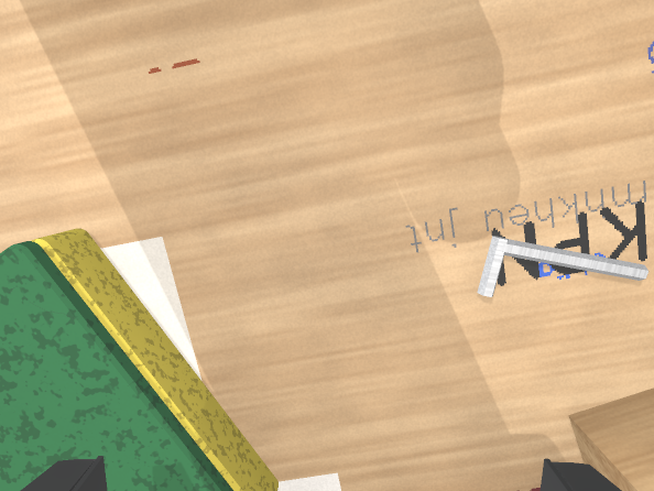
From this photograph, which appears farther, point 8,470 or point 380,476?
point 380,476

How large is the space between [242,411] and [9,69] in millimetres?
126

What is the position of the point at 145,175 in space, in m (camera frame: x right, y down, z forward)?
(-0.055, -0.021, 0.121)

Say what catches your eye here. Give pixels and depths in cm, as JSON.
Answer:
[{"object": "hex key", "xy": [551, 258], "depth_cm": 11.9}, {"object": "sponge", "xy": [93, 386], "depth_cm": 10.6}]

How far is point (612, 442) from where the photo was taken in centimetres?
11.8

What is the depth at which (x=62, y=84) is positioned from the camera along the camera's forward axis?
0.382 ft

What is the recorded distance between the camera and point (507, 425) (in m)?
0.135

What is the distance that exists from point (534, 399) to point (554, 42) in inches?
4.27

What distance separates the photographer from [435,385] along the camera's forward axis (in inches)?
5.23

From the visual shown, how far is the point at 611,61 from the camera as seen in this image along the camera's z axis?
0.367ft

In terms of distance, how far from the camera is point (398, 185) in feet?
0.394

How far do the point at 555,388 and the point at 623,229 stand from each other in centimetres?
5.4

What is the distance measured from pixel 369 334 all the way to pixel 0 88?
132 millimetres

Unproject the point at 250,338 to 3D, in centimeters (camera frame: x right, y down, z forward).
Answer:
(-2.5, 3.0, 13.1)

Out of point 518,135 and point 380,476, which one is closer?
point 518,135

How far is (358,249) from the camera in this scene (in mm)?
124

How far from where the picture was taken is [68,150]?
12.0 cm
